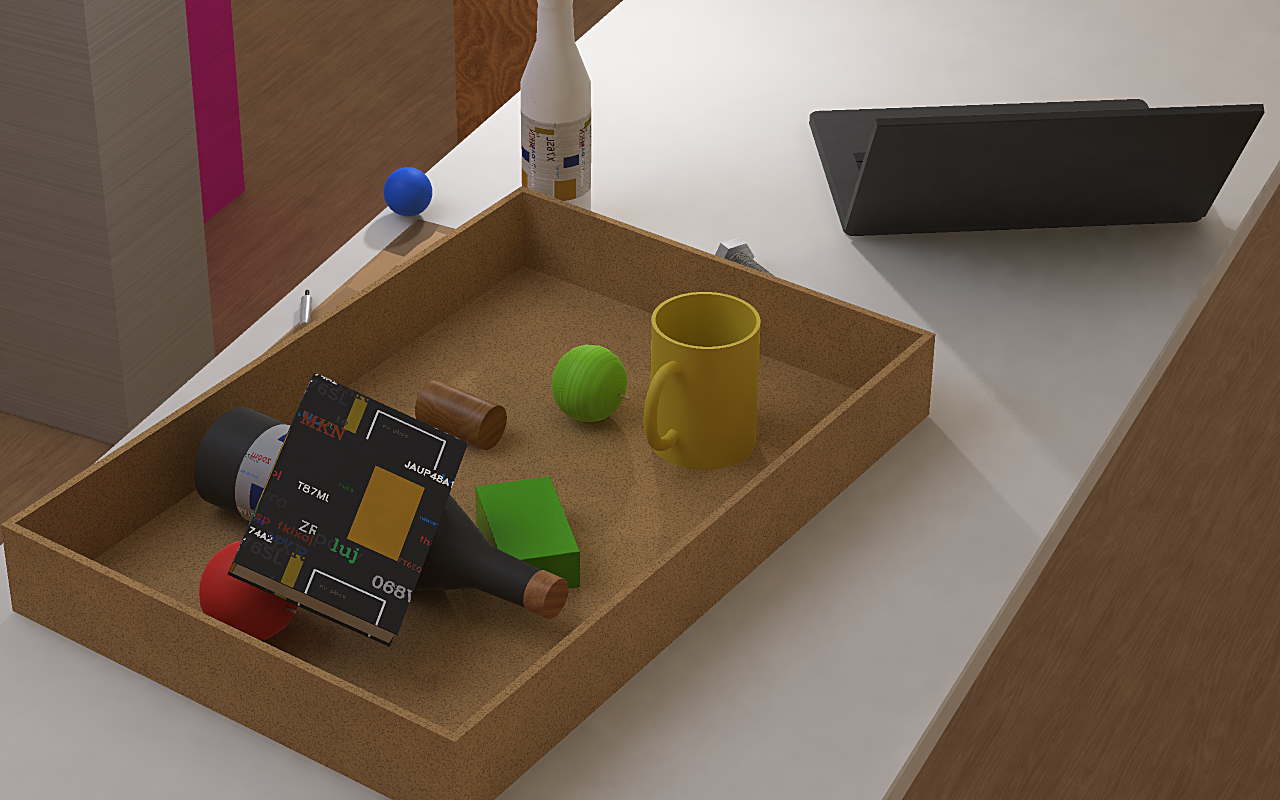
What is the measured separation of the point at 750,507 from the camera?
2042 millimetres

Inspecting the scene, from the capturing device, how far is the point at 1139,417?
371.1 centimetres

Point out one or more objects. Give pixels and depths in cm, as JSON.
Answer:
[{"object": "ball", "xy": [408, 191], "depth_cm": 248.2}, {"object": "cylinder", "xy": [461, 414], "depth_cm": 218.8}]

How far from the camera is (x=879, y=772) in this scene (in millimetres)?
1895

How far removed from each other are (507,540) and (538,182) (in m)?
0.494

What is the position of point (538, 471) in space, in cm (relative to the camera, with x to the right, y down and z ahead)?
(-7.7, 5.4, 217.8)

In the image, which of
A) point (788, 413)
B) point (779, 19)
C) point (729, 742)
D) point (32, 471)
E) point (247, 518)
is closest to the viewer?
point (729, 742)

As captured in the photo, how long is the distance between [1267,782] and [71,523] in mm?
1558

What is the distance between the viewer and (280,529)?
1.933 metres

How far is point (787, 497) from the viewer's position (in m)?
2.087

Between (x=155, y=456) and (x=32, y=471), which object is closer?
(x=155, y=456)

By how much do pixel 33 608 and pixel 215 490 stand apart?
16.1cm

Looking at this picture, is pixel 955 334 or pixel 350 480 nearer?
pixel 350 480

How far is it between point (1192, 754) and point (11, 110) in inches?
61.62

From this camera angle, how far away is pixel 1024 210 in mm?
2472

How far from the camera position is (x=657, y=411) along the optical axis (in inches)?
83.88

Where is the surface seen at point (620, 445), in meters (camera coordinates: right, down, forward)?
(-0.015, 0.035, 2.208)

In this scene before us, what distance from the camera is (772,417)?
2.243 metres
